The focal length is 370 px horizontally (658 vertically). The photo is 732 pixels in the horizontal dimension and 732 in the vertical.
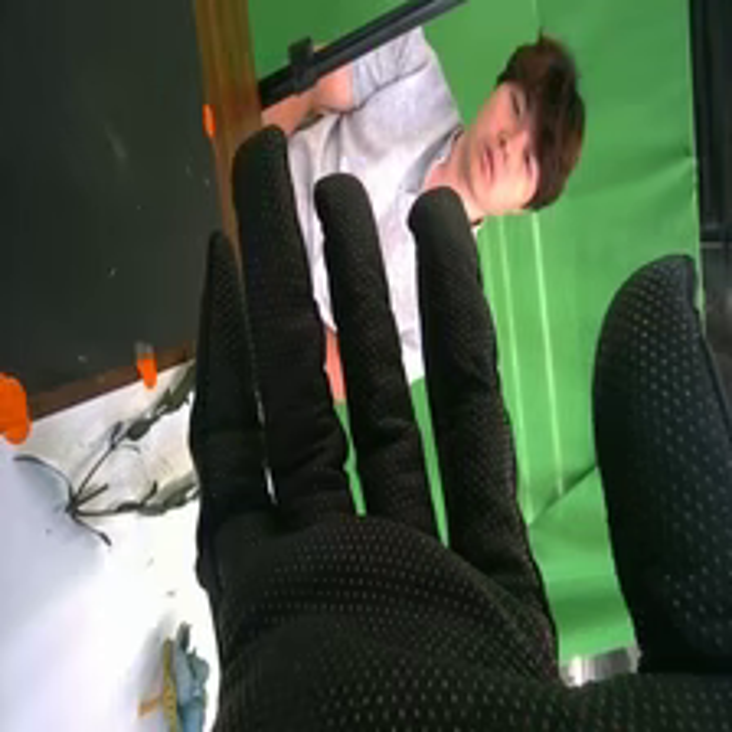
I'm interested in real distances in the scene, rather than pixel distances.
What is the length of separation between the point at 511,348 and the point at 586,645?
2.384 feet

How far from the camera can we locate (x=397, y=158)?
825 mm

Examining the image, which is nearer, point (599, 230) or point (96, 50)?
point (96, 50)

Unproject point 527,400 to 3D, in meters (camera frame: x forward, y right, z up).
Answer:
(1.256, 0.539, -0.071)

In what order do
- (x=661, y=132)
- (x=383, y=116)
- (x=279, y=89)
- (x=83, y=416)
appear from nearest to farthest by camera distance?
(x=83, y=416), (x=279, y=89), (x=383, y=116), (x=661, y=132)

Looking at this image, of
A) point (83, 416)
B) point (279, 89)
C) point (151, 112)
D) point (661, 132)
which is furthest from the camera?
point (661, 132)

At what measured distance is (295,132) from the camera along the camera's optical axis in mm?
829

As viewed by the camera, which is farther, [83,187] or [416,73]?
[416,73]

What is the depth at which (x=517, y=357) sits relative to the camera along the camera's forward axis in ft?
4.109

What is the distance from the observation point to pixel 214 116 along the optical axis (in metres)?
0.356

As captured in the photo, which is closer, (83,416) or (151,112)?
(83,416)

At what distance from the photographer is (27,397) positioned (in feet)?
0.560

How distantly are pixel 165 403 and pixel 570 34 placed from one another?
1.288 meters

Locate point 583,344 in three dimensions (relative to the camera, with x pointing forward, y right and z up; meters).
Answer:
(1.209, 0.704, 0.034)

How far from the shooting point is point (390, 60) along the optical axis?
2.656 ft

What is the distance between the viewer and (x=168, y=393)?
0.256 m

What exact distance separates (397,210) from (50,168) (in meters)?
0.716

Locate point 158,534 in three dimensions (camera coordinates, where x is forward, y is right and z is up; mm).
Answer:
(232, -134, -61)

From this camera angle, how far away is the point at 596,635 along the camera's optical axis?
1.373 m

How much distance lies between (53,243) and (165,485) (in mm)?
100

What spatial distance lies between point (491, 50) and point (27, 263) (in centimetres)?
117.9

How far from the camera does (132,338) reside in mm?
232

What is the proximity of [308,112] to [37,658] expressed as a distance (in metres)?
0.784
